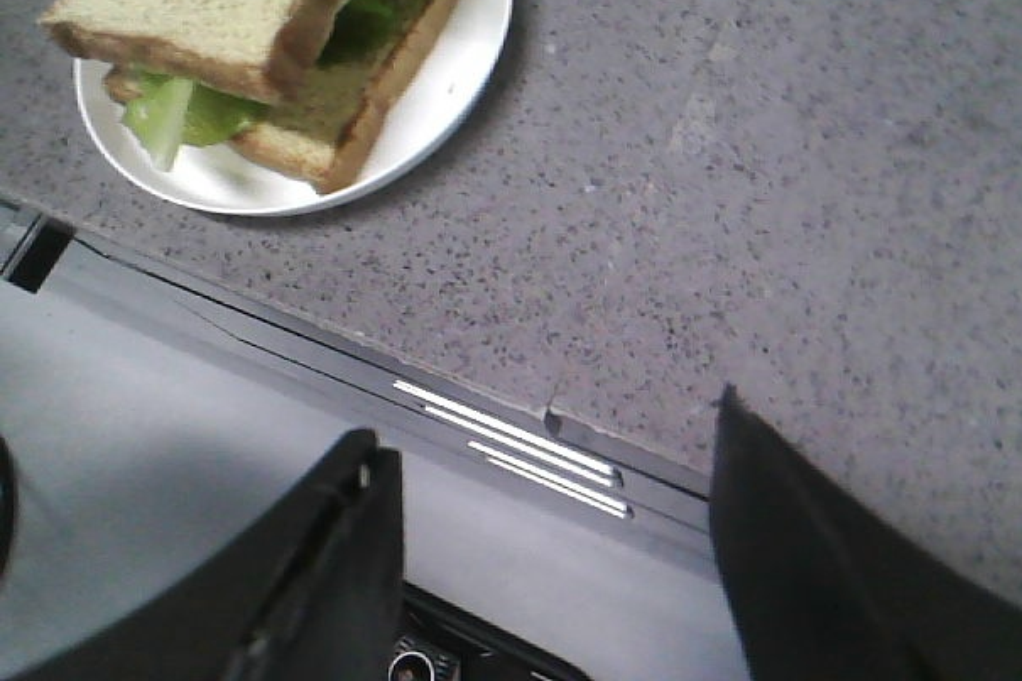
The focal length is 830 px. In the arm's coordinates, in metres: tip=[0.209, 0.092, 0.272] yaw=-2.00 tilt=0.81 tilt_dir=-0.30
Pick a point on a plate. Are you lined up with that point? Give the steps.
Plate: pixel (431, 73)
Spot straight below the gripper: (668, 631)
Gap right in the image ≈ -0.067 m
Gap up in the image ≈ 0.194 m
Image right, in the arm's axes = (cos(yaw), sin(yaw)) = (cos(-2.00), sin(-2.00)) = (-0.416, -0.909)
Image up, in the arm's axes = (-sin(yaw), cos(yaw)) = (0.909, -0.416)
Move = gap right · image right + gap up · image up = -0.067 · (-0.416, -0.909) + 0.194 · (0.909, -0.416) = (0.204, -0.020) m
Goal = tip + move = (0.209, 0.092) + (0.204, -0.020) = (0.413, 0.072) m
Length of the move = √(0.204² + (-0.020)²) = 0.205 m
Lined up (within 0.02 m)? 0.205 ≥ 0.02, so no
